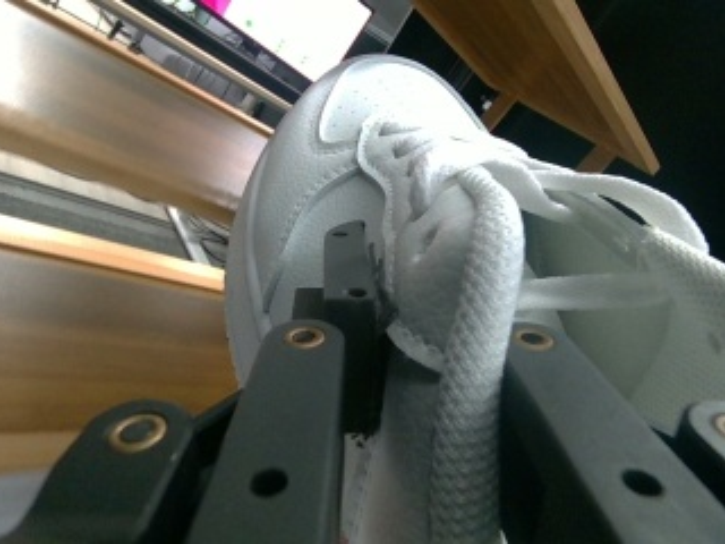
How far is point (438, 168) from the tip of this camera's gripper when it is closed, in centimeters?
2.6

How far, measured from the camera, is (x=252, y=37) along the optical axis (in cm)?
167.6

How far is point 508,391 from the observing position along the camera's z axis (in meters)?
0.073

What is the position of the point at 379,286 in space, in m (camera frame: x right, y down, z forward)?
(0.003, 0.003, 0.100)

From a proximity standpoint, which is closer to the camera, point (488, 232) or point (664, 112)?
point (488, 232)

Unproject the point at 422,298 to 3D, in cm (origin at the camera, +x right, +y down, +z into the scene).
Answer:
(1.1, 0.5, 9.0)

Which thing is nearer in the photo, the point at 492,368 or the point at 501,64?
the point at 492,368

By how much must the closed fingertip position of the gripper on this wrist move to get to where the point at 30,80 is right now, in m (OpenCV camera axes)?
(-0.160, -0.086, 0.121)

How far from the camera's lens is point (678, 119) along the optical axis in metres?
1.160

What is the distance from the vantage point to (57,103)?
0.733 feet

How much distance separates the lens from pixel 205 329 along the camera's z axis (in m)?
0.475

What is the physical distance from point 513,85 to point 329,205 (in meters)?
0.406

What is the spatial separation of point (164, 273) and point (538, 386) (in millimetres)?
493

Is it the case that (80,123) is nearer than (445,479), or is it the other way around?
(445,479)

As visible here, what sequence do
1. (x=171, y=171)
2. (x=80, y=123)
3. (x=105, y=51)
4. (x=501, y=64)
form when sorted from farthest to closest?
(x=501, y=64) → (x=105, y=51) → (x=171, y=171) → (x=80, y=123)

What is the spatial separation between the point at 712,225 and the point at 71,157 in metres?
1.342

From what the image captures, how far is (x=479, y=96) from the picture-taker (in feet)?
5.031

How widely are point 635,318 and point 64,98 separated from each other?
0.256 meters

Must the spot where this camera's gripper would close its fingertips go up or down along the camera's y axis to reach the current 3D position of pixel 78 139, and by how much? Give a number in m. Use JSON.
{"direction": "up", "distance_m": 0.051}

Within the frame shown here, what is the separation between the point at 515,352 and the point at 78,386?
33.9 centimetres

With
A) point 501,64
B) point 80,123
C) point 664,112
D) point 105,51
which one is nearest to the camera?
point 80,123

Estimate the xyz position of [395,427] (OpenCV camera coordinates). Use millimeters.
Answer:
(6, 28, 88)

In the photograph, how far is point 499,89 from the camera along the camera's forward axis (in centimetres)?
54.2

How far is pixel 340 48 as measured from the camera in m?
1.755

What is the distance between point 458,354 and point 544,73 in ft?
1.260

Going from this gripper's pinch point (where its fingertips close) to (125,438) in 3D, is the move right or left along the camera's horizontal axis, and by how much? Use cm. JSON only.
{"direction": "left", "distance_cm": 3.2}

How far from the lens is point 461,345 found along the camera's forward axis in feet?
0.256
